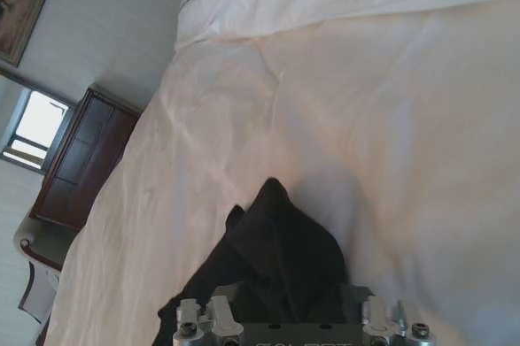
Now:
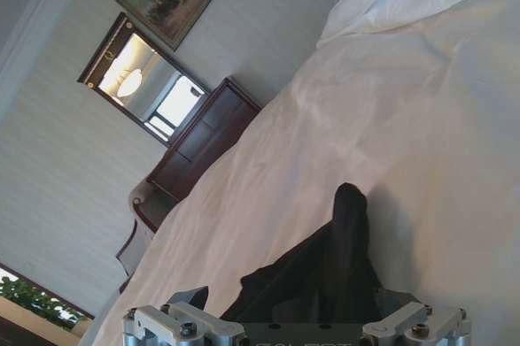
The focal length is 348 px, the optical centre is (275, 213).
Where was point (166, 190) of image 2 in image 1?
[57, 221]
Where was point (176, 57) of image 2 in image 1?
[20, 72]
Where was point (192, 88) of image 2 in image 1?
[51, 103]
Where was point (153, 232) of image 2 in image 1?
[57, 270]
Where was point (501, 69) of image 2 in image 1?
[306, 110]
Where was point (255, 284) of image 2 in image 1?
[171, 314]
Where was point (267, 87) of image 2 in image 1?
[140, 88]
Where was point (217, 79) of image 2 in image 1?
[78, 89]
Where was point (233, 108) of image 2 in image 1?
[107, 119]
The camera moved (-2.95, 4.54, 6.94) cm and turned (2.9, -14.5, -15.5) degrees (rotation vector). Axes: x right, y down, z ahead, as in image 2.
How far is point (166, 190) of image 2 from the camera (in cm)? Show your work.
Same point in image 1: (57, 221)
Lens distortion: small
With the camera's turn undone = (57, 221) rotated by (-2.9, 14.5, 15.5) degrees = (167, 196)
Disparity in y = 196 - 190 = 6 px, too small to triangulate
Depth by eye ≈ 312.2 cm
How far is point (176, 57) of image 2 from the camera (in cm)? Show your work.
Same point in image 1: (20, 72)
Lens distortion: small
With the camera's turn undone = (20, 72) rotated by (-2.9, 14.5, 15.5) degrees = (175, 64)
Disparity in y = 64 - 57 = 7 px, too small to triangulate
Depth by eye ≈ 308.4 cm
